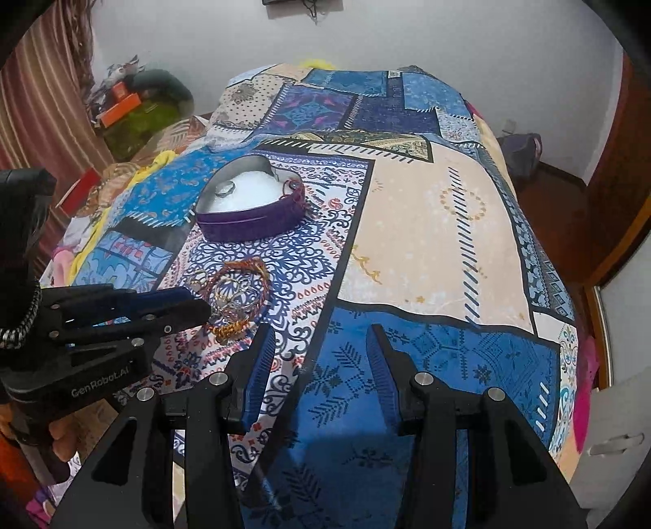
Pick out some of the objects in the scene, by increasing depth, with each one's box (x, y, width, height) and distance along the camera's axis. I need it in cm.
- orange beaded bracelet: [198, 256, 73, 87], 19.9 cm
- purple heart-shaped box: [195, 155, 111, 88], 20.8 cm
- yellow cloth: [300, 59, 36, 11], 108.3 cm

